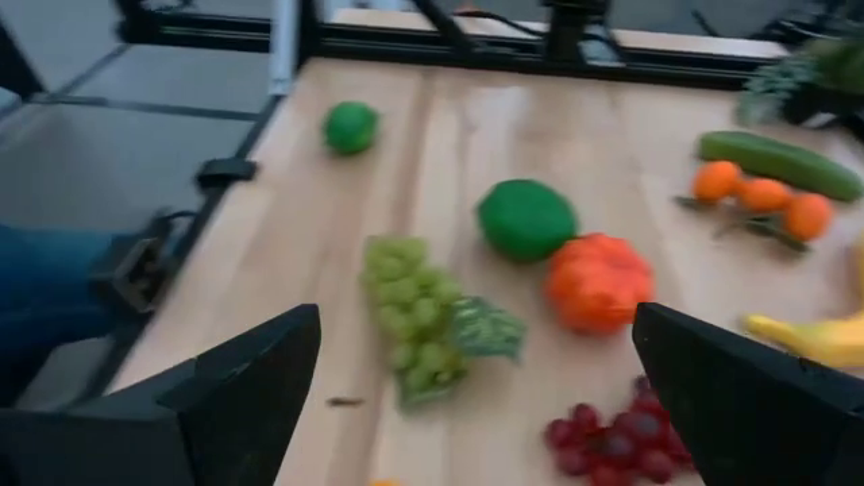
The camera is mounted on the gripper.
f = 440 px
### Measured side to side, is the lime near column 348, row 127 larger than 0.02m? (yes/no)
Yes.

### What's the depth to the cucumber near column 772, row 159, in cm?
Around 45.7cm.

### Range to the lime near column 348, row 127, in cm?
Around 44.4cm.

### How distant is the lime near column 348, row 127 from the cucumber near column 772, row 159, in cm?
Around 44.8cm.

